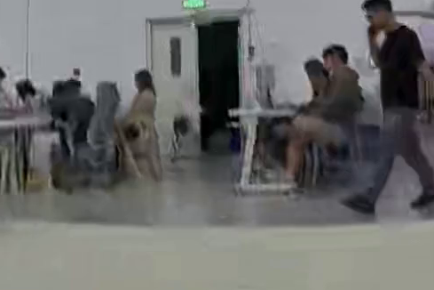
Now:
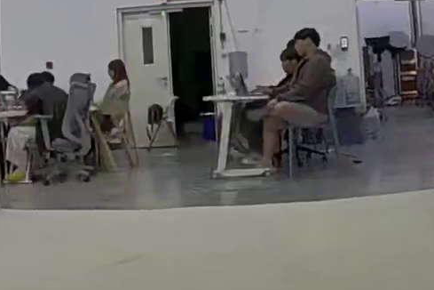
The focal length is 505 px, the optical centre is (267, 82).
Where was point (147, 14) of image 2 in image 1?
[176, 25]
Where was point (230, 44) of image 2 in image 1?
[258, 58]
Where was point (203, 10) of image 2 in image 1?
[232, 23]
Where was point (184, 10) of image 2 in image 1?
[213, 22]
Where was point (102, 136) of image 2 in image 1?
[126, 145]
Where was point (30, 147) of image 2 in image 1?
[54, 153]
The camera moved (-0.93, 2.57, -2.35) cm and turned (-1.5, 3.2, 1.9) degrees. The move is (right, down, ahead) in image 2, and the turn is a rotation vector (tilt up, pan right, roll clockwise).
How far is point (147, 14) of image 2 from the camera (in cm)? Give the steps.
In image 1: (176, 25)
Lens distortion: small
Without the rotation = (176, 25) rotated by (1.5, -3.2, -1.9) degrees = (144, 14)
Shift in x = 144 − 147 = -3 px, too small to triangulate
Depth ≈ 729.0 cm
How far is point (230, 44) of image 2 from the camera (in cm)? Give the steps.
In image 1: (258, 58)
Lens distortion: small
Without the rotation = (258, 58) rotated by (1.5, -3.2, -1.9) degrees = (229, 45)
Shift in x = 229 − 230 = -1 px, too small to triangulate
Depth ≈ 728.0 cm
